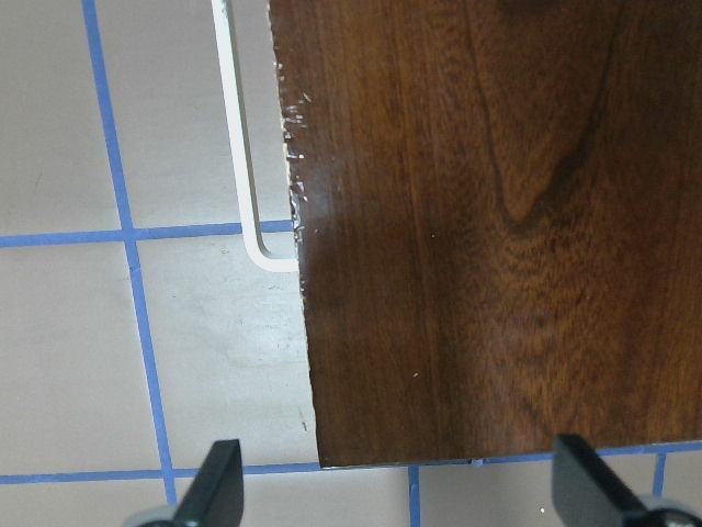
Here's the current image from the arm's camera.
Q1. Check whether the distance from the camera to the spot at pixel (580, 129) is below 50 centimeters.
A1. yes

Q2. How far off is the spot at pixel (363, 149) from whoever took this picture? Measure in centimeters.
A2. 22.0 centimeters

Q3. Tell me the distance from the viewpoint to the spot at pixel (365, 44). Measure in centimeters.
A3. 20.9 centimeters

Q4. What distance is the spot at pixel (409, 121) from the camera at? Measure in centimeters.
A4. 21.7 centimeters

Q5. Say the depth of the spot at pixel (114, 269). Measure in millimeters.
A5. 450 millimeters

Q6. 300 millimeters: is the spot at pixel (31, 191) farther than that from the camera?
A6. yes

